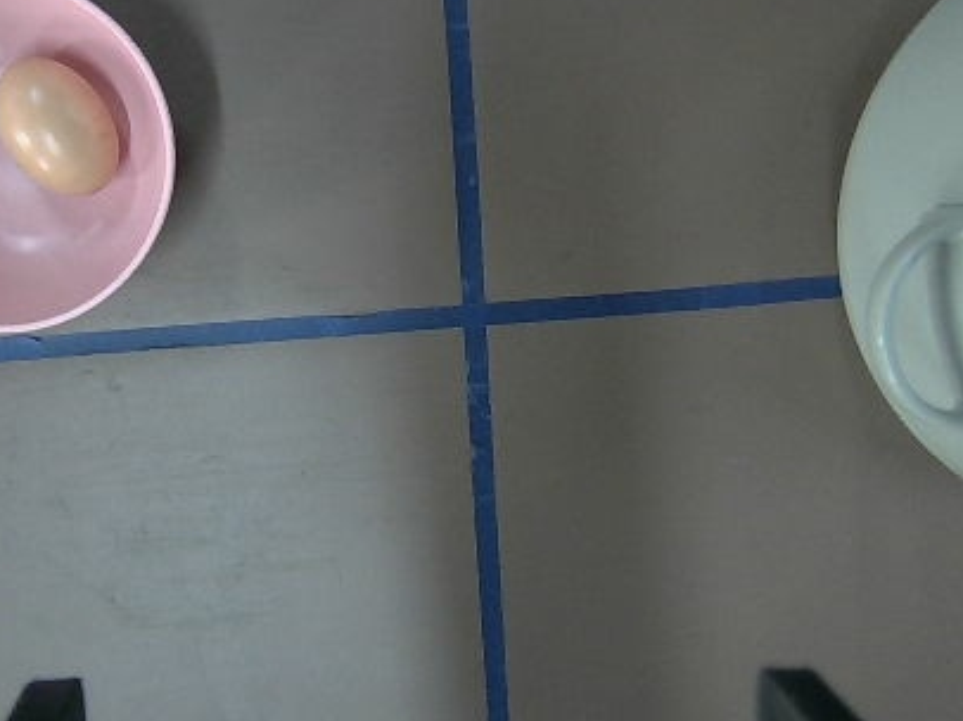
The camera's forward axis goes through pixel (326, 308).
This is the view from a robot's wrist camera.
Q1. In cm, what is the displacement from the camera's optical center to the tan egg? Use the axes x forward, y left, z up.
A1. 42.9, 10.7, 7.2

